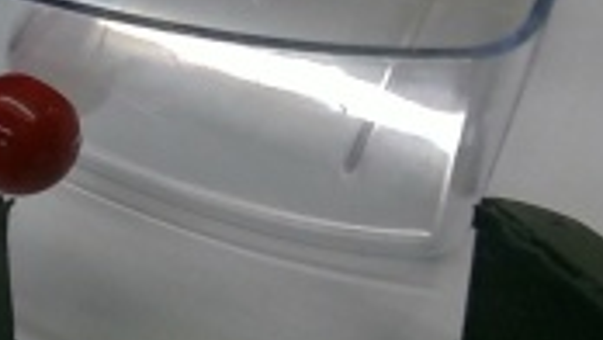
The range from the camera to the spot at pixel <171, 88> is 149 mm.
The straight-line distance between the spot at pixel <171, 88> and the spot at pixel <424, 307> is 65 mm.
Of the pair the spot at pixel <8, 116> and the spot at pixel <372, 199>, the one farther out is the spot at pixel <372, 199>.
